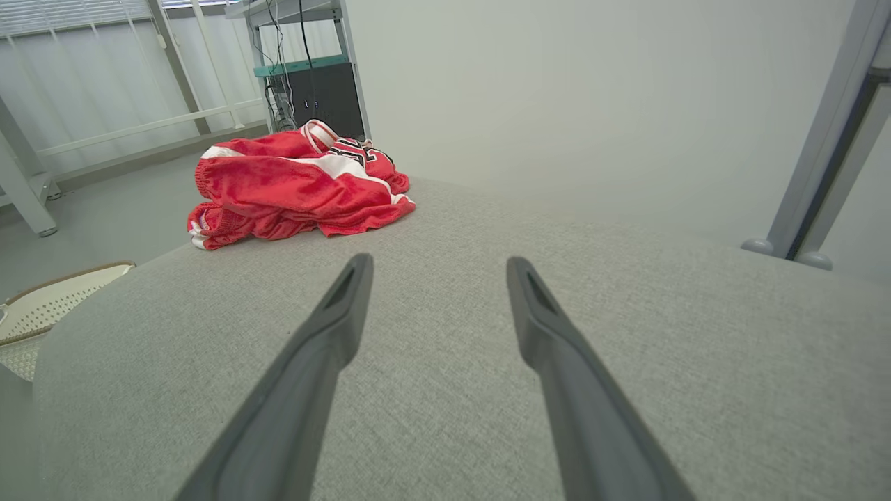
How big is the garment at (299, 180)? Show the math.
Physical size ≈ 22.2 cm
Opposite edges: (199, 191), (395, 170)
Size in the image = √((395 − 199)² + (191 − 170)²) = 197 px
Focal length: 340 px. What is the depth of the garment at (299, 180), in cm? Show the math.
Distance = focal length × physical size ÷ size in the image = 340 × 22.2 ÷ 197 = 38.3 cm
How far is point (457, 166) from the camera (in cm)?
87.0
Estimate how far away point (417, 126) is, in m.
0.91
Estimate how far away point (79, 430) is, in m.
0.21
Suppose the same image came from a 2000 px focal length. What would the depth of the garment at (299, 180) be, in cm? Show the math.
Distance = focal length × physical size ÷ size in the image = 2000 × 22.2 ÷ 197 = 225.4 cm
